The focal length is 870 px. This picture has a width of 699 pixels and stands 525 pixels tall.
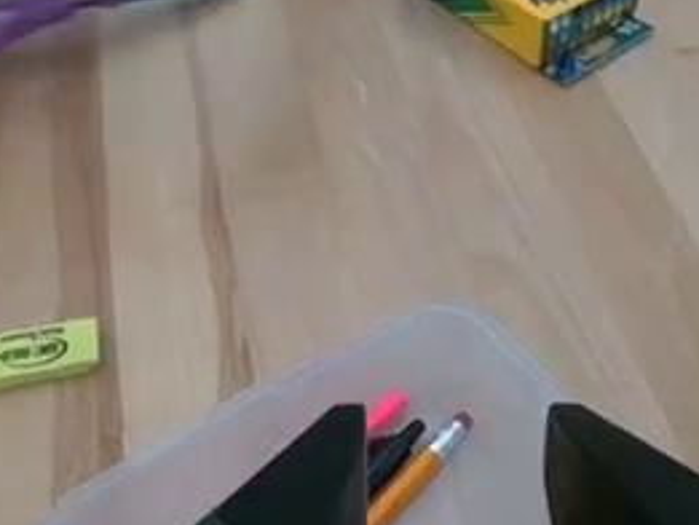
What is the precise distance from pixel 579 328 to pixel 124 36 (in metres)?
0.27

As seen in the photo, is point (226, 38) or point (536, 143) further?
point (226, 38)

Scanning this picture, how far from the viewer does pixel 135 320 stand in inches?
12.88

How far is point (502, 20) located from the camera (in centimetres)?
42.2

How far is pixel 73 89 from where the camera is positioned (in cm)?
41.1

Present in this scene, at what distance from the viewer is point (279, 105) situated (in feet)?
1.32

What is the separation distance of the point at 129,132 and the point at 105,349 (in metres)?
0.12

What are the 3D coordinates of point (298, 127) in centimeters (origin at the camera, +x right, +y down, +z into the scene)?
(-2.3, -6.1, 39.5)

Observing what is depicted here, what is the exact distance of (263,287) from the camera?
33.7 centimetres

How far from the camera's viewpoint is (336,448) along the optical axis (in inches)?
3.54

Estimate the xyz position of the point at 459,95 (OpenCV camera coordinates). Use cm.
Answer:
(5.2, -7.8, 40.9)

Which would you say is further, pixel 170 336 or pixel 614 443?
pixel 170 336

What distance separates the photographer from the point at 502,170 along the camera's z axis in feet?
1.24

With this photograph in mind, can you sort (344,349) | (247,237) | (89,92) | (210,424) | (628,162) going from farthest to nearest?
(89,92) → (628,162) → (247,237) → (344,349) → (210,424)

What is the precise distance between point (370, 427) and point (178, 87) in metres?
0.20

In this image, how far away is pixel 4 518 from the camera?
0.28 m

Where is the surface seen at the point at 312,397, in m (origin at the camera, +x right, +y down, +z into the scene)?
(-0.013, 0.047, 0.304)

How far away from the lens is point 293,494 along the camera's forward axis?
0.08 metres

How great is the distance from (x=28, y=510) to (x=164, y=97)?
0.20 metres

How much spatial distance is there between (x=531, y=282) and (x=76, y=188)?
0.634ft

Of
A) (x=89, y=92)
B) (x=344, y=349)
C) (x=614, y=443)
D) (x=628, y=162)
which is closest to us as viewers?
(x=614, y=443)

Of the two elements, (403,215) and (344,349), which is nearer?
(344,349)

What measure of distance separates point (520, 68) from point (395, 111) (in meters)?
0.07
